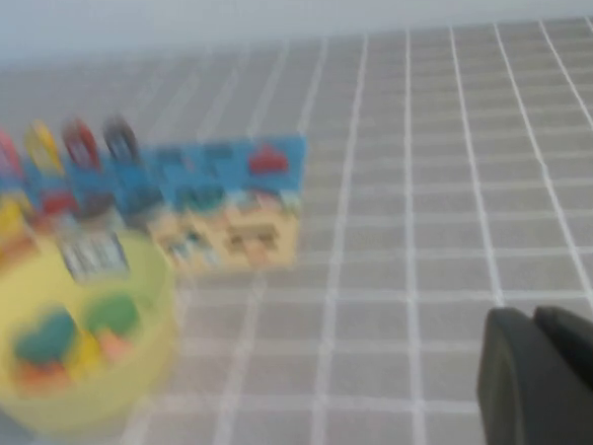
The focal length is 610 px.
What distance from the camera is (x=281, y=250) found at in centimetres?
41.0

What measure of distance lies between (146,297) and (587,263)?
10.34 inches

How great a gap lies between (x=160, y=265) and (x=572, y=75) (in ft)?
1.36

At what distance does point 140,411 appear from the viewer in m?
0.32

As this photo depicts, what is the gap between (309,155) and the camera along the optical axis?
51.8 centimetres

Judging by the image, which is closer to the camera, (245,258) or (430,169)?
(245,258)

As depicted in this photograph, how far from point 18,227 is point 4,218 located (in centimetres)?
2.6

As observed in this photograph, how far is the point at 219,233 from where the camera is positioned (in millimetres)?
438

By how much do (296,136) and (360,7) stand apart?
0.27 metres

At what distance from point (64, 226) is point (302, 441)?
0.28 meters

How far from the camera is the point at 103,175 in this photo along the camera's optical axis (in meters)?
0.54

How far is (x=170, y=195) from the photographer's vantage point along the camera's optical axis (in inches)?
19.37

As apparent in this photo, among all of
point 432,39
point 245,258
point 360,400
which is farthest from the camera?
point 432,39

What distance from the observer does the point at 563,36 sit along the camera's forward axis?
0.64m

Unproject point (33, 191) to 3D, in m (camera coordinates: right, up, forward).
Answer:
(-0.228, 0.027, 0.534)

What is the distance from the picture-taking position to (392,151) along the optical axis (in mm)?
501

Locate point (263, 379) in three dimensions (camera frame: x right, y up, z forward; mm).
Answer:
(-18, -84, 326)

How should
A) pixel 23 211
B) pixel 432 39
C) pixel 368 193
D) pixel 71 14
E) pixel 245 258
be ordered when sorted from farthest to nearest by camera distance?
1. pixel 71 14
2. pixel 432 39
3. pixel 23 211
4. pixel 368 193
5. pixel 245 258

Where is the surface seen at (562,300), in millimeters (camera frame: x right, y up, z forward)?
(144, -43, 336)

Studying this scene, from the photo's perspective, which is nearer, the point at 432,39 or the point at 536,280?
the point at 536,280

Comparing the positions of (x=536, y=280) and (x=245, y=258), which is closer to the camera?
(x=536, y=280)

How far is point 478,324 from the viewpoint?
33.2 cm

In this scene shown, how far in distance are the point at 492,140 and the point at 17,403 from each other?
380 millimetres
